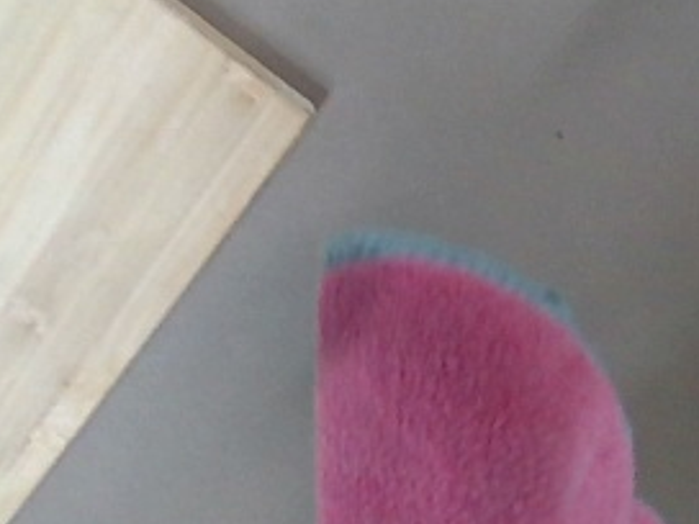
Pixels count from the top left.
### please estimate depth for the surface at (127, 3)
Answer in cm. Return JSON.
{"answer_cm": 41.5}

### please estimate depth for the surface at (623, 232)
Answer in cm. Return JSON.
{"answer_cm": 43.3}

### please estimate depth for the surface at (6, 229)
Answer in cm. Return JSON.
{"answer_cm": 46.9}

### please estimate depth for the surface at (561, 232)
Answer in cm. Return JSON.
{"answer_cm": 43.8}

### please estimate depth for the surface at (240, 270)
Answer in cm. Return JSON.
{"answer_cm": 47.2}

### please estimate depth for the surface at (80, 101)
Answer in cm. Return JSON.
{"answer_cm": 43.5}

